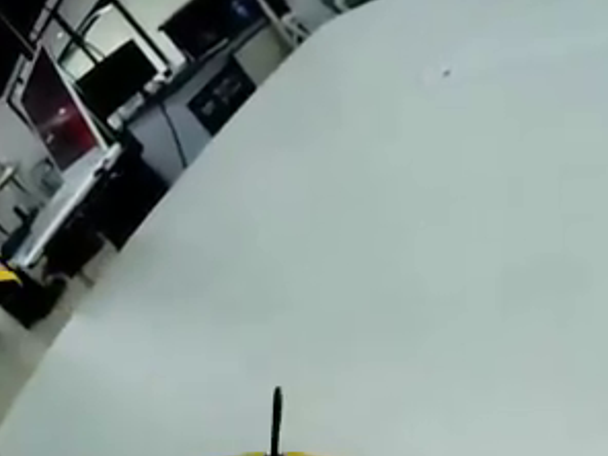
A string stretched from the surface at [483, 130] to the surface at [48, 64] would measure 67.1 centimetres.
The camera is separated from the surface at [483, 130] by 32.7 centimetres.
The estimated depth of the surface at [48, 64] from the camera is 60.8 centimetres.
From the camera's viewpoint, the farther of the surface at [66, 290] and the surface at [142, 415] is the surface at [66, 290].
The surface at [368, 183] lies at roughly 36.8 centimetres from the camera.
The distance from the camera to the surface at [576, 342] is 16.8 centimetres.
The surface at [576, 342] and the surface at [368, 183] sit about 23.0 centimetres from each other.
